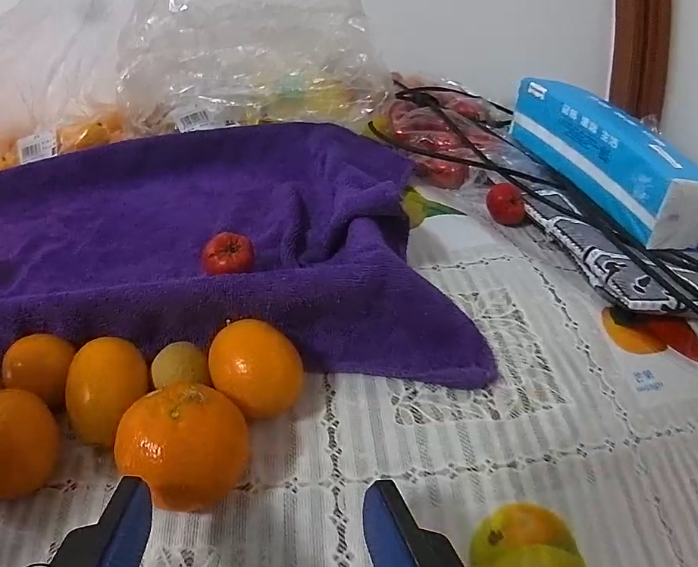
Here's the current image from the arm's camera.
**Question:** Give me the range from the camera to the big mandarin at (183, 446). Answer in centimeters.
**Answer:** 11.9 cm.

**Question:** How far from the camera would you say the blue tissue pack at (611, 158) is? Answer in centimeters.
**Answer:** 27.0 cm.

